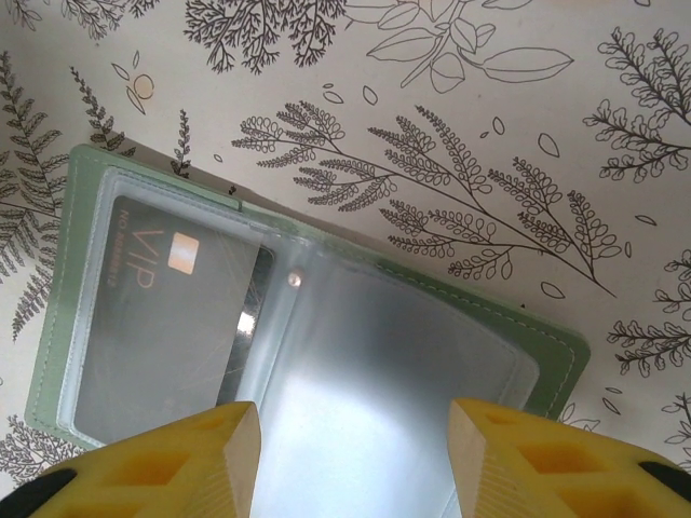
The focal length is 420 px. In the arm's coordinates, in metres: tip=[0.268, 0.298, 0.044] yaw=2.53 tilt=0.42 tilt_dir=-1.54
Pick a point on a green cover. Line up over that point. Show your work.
Green cover: at (559, 351)
Spot straight below the gripper: (380, 369)
Gap right in the picture ≈ 0.048 m
Gap up in the picture ≈ 0.008 m
Picture right, in the arm's axes = (cos(yaw), sin(yaw)) = (cos(2.53), sin(2.53)) = (-0.819, 0.574)
Picture up, in the arm's axes = (-sin(yaw), cos(yaw)) = (-0.574, -0.819)
Move = gap right · picture right + gap up · picture up = 0.048 · (-0.819, 0.574) + 0.008 · (-0.574, -0.819) = (-0.044, 0.021) m
New position = tip + move = (0.268, 0.298) + (-0.044, 0.021) = (0.224, 0.319) m
Length of the move = √((-0.044)² + 0.021²) = 0.049 m
Lined up before the move (within 0.02 m)? 0.049 ≥ 0.02, so no
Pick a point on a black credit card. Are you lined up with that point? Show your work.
Black credit card: at (184, 285)
Spot straight below the gripper: (380, 369)
Gap right in the picture ≈ -0.061 m
Gap up in the picture ≈ 0.024 m
Picture right, in the arm's axes = (cos(yaw), sin(yaw)) = (cos(2.53), sin(2.53)) = (-0.819, 0.574)
Picture up, in the arm's axes = (-sin(yaw), cos(yaw)) = (-0.574, -0.819)
Move = gap right · picture right + gap up · picture up = -0.061 · (-0.819, 0.574) + 0.024 · (-0.574, -0.819) = (0.036, -0.055) m
New position = tip + move = (0.268, 0.298) + (0.036, -0.055) = (0.304, 0.243) m
Length of the move = √(0.036² + (-0.055)²) = 0.066 m
Lined up (within 0.02 m)? 0.066 ≥ 0.02, so no
